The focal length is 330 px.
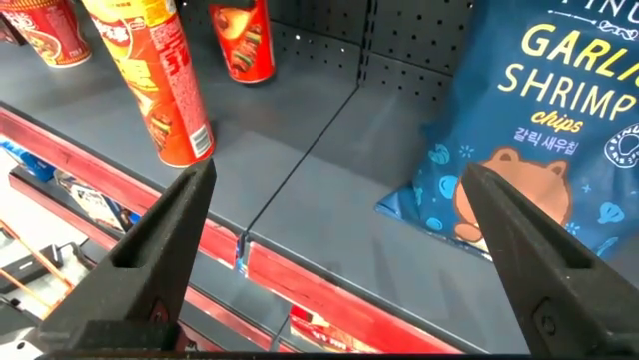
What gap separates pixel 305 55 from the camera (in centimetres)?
49.6

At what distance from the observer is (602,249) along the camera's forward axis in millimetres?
267

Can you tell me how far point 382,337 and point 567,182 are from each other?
198mm

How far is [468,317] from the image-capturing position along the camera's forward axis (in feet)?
0.932

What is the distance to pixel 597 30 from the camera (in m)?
0.204

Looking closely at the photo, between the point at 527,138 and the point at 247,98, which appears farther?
the point at 247,98

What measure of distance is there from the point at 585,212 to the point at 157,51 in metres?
0.371

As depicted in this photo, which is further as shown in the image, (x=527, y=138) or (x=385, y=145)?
(x=385, y=145)

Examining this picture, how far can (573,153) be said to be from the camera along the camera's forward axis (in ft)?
0.796

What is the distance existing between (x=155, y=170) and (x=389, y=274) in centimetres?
28.0

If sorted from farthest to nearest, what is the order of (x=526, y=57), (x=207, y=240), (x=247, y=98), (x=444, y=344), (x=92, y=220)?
(x=92, y=220) > (x=247, y=98) > (x=207, y=240) > (x=444, y=344) > (x=526, y=57)

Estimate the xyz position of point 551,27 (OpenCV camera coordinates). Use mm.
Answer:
(149, -98, 211)

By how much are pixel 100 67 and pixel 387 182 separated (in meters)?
0.465

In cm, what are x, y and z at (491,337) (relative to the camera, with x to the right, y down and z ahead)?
(14.4, 13.2, 27.5)

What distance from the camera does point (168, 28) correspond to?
0.268m

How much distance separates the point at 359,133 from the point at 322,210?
0.127m

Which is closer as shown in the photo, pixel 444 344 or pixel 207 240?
pixel 444 344

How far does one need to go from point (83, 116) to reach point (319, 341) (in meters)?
0.511

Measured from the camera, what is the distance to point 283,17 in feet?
1.533

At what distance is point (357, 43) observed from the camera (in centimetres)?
44.6

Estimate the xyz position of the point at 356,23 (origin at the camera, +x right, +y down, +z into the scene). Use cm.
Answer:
(4.9, -20.3, 42.6)

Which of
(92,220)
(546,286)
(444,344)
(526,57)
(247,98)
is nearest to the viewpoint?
(546,286)

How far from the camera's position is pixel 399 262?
312 mm
